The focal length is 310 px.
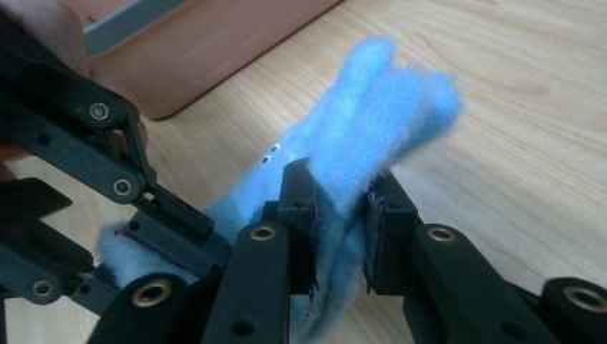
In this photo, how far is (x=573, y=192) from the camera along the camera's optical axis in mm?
154

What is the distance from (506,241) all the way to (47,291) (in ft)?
0.602

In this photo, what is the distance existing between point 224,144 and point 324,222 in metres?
0.164

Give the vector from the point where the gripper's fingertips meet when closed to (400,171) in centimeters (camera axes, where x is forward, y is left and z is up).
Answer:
(7.2, -4.9, 0.7)

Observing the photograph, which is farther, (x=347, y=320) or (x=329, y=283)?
(x=347, y=320)

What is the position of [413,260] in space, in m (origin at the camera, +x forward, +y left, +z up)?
(0.068, -0.024, -0.019)

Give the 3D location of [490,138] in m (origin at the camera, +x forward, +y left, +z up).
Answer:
(0.180, -0.109, 0.019)

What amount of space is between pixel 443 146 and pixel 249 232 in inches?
6.03

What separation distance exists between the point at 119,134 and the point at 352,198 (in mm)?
73

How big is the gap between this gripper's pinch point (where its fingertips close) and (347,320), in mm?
77

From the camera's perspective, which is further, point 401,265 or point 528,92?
point 528,92

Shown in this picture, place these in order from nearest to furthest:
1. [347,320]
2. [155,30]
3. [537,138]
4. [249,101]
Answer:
[347,320] → [537,138] → [155,30] → [249,101]

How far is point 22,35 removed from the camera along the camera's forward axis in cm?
8.2

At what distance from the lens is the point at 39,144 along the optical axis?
83mm

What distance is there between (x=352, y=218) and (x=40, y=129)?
0.087 m

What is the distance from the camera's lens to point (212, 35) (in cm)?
23.5

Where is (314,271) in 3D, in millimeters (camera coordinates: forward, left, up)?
(82, -3, -26)

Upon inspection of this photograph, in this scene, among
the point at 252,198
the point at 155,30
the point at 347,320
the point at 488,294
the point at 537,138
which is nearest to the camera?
the point at 488,294

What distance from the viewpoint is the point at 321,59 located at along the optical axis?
10.01 inches

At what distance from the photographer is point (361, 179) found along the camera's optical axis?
0.081 metres

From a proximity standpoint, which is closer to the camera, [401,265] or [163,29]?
[401,265]

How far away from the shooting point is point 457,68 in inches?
8.41

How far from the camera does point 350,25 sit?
26.8cm

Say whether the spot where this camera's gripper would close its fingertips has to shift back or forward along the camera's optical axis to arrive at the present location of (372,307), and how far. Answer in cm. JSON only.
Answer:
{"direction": "forward", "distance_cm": 3.8}

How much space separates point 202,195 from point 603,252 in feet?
0.711

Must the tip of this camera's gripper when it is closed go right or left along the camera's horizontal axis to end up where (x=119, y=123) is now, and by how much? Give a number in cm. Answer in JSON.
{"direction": "left", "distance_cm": 6.2}

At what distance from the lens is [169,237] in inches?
3.22
